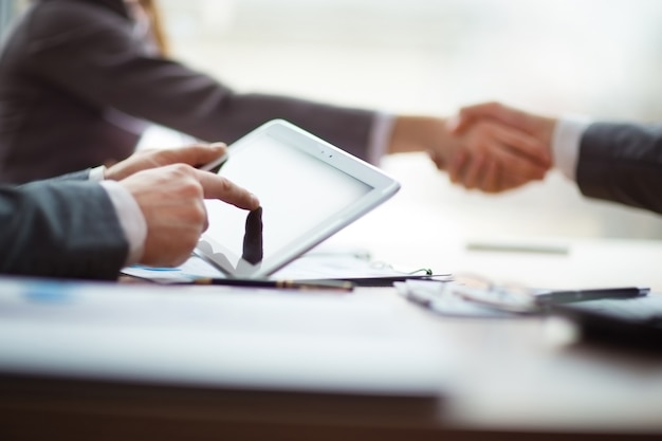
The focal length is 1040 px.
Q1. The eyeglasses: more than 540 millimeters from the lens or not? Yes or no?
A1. yes

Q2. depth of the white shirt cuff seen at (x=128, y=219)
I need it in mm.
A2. 853 millimeters

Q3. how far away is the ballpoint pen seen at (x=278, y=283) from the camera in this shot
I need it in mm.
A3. 913 millimeters

